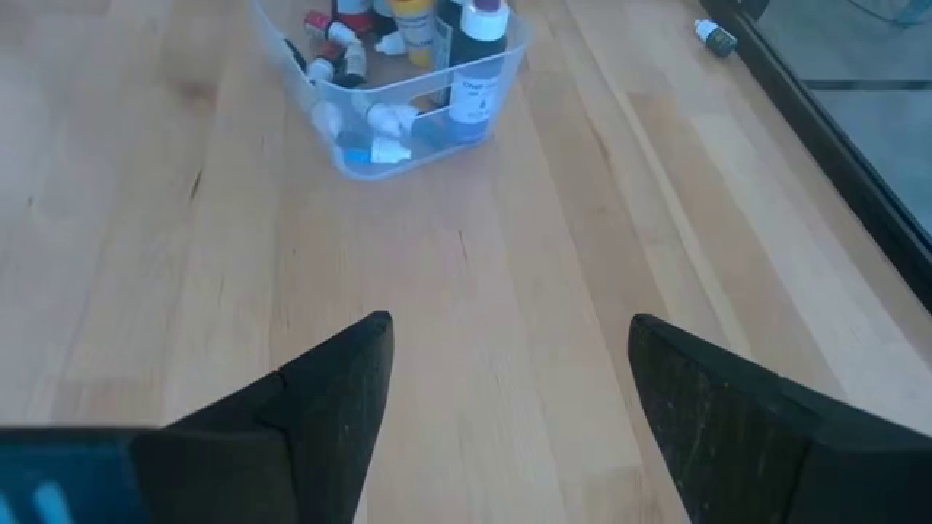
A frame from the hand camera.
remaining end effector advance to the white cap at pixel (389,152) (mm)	218
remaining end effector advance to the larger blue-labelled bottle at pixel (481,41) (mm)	208
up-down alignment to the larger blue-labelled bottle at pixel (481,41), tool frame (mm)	up 81
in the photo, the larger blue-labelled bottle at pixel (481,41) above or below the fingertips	above
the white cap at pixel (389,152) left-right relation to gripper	left
